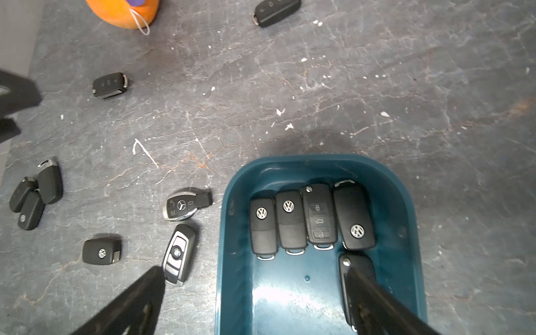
(1) How far must the fingertips go to be at the Volkswagen fob @ (x=101, y=251) (cm)?
Solution: 30.8
(2) Would a move to the left bring the gripper in line with the teal storage box @ (x=290, y=163)?
Solution: no
(3) I need to center on the BMW key @ (x=178, y=255). Shift left or right?
Solution: left
(4) Determine if the end effector, advanced 22 cm along its pointing direction, would still be short of the BMW key @ (x=178, y=255).
Solution: no
(5) Along the approach vector, what's the offset from the TCP to the teal storage box @ (x=290, y=163) (cm)?
Solution: 10.4
(6) Looking through the gripper camera, what's the vertical distance between the gripper's aim line and the teal storage box @ (x=290, y=163) (cm)?
Solution: up 0.9
